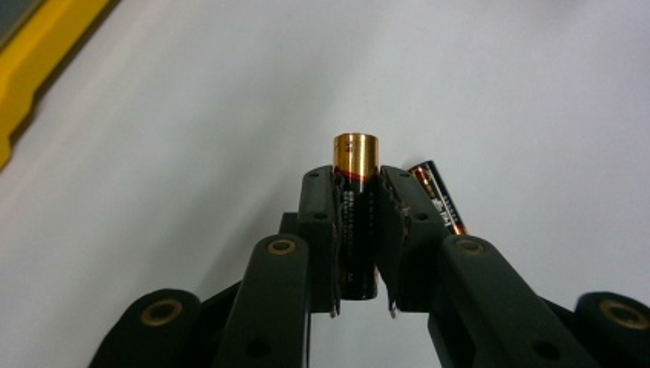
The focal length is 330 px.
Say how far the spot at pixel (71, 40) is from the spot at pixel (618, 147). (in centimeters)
29 centimetres

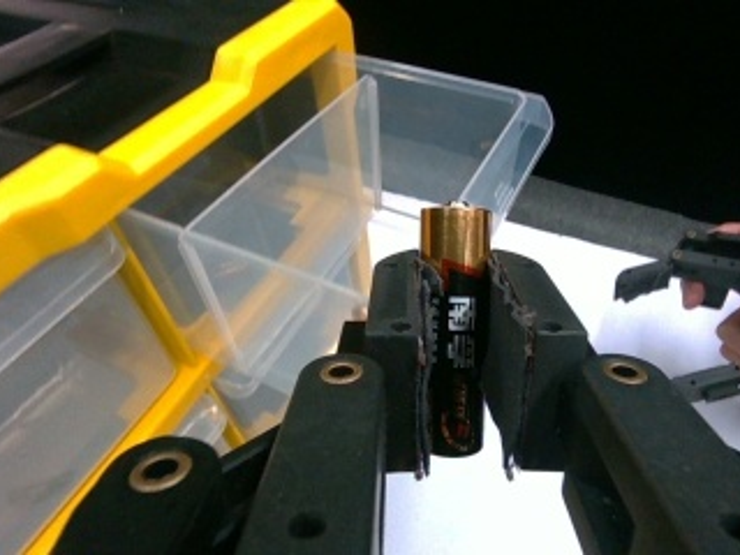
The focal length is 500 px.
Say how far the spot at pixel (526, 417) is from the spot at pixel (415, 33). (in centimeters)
141 centimetres

